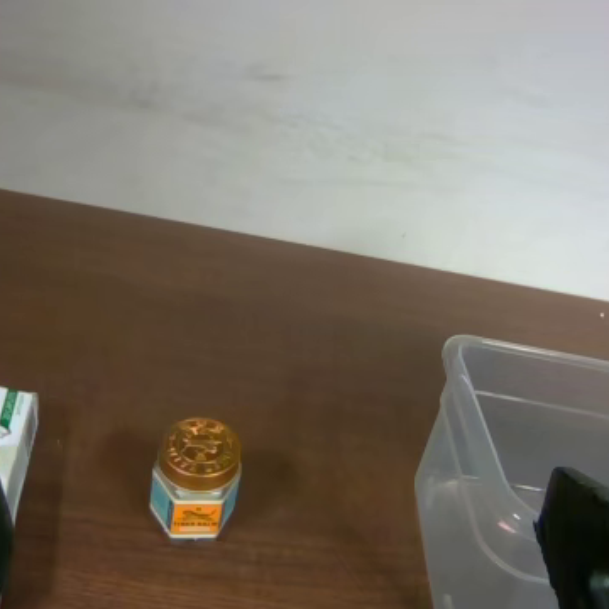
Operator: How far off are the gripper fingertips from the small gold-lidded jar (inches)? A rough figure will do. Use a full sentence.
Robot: Measured from the fingertips, the small gold-lidded jar is 7 inches away.
